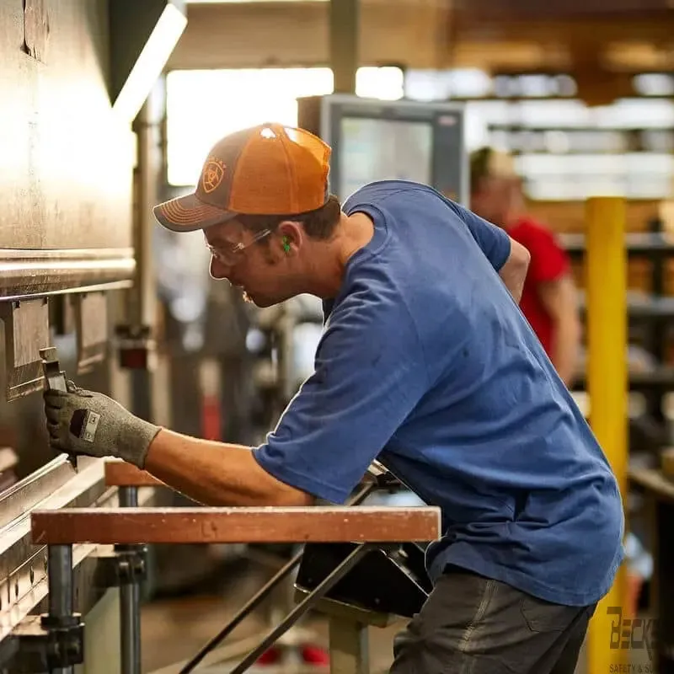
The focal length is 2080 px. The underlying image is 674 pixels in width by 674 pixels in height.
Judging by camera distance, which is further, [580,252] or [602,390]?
[580,252]

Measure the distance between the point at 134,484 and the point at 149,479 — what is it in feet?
0.18

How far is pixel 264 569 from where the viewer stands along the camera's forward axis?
10.2 metres

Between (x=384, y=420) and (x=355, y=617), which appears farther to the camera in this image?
(x=355, y=617)

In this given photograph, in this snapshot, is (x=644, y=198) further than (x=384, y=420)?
Yes

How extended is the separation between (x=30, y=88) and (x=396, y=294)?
89 cm

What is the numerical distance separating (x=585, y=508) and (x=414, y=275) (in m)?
0.43

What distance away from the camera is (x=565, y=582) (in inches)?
115

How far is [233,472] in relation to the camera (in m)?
2.79

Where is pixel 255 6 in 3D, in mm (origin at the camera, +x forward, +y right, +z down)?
(12176, -477, -1940)

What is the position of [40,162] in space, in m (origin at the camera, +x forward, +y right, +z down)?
(3.45, -0.49, -0.29)

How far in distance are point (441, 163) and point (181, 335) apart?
356cm

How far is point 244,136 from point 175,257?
7727 mm

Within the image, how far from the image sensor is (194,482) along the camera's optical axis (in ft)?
9.26

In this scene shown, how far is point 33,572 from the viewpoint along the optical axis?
128 inches

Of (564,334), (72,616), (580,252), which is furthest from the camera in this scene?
(580,252)

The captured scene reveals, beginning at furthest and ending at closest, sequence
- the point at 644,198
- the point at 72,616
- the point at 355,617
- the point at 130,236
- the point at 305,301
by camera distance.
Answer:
the point at 644,198, the point at 305,301, the point at 130,236, the point at 355,617, the point at 72,616

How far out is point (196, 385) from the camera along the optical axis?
10.0m

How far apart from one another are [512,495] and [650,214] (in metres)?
10.9

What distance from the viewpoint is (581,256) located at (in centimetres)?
1145

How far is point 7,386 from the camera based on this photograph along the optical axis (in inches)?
130

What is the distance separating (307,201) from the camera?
2.99 meters

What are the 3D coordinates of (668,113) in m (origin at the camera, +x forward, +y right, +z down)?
(13.83, 2.21, -1.49)
